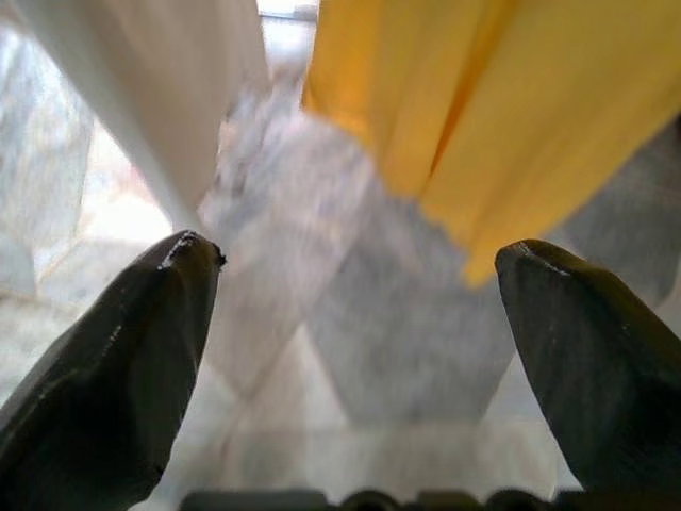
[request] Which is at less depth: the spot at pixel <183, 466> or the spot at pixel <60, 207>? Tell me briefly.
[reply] It's the spot at pixel <183, 466>.
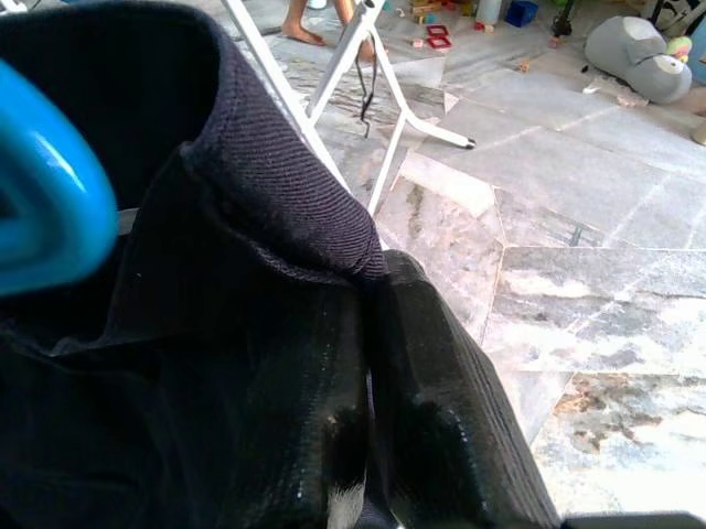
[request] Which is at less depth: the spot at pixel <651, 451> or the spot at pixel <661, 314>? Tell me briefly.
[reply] It's the spot at pixel <651, 451>.
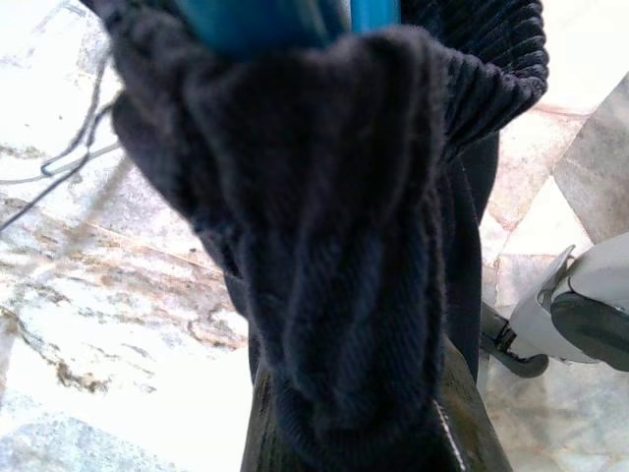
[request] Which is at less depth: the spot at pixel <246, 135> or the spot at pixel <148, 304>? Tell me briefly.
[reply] It's the spot at pixel <246, 135>.
